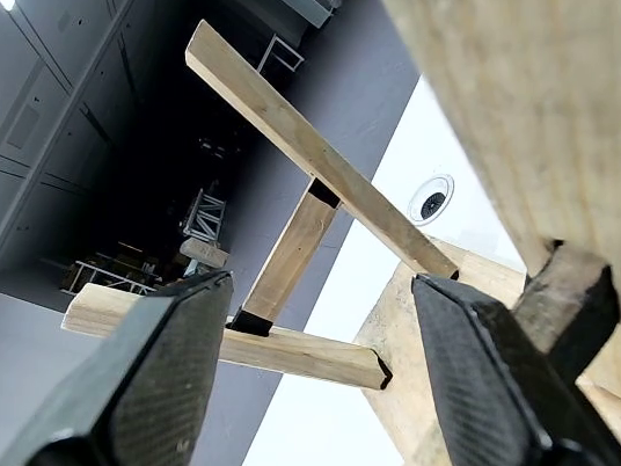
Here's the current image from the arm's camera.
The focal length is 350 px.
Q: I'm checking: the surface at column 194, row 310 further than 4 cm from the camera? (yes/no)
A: Yes.
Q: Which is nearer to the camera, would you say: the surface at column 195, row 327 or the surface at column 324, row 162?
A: surface at column 195, row 327
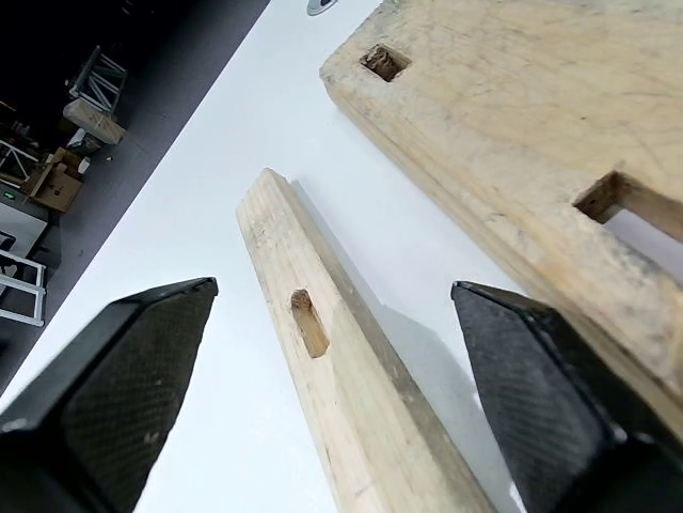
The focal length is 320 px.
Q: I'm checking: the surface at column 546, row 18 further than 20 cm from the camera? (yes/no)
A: No.
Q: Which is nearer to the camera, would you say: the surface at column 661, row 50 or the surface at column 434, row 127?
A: surface at column 661, row 50
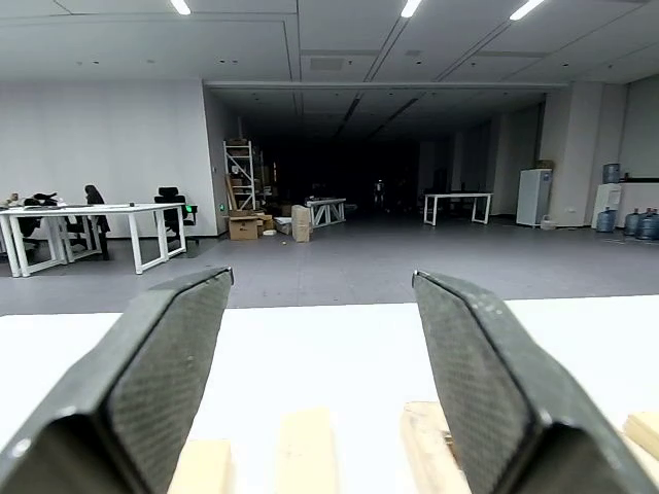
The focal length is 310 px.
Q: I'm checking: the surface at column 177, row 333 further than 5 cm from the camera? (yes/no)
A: Yes.
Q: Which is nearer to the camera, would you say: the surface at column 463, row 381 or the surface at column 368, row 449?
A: surface at column 463, row 381
